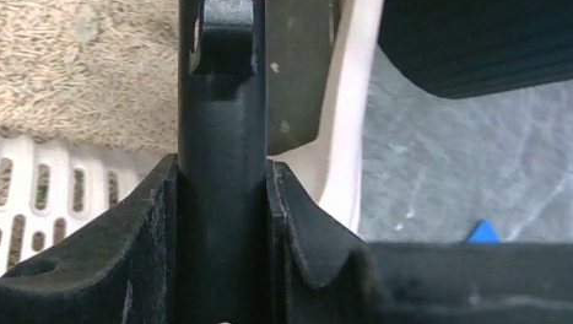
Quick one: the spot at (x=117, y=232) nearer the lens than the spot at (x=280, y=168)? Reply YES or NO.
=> YES
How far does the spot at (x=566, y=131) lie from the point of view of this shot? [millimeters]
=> 531mm
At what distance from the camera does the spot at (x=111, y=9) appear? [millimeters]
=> 253mm
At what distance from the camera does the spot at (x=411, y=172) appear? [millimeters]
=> 388mm
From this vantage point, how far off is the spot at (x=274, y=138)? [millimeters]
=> 286mm
